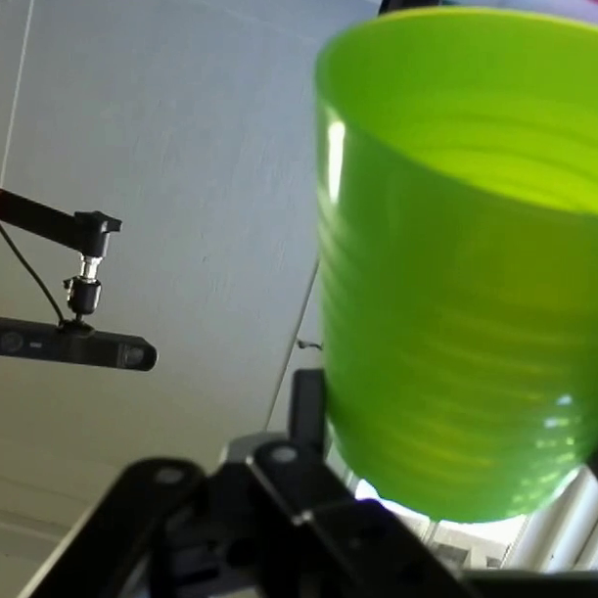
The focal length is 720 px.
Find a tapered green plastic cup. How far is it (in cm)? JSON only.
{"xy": [558, 171], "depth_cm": 15.3}
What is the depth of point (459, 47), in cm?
13.8
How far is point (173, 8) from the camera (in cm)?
122.5
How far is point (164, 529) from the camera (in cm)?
10.1
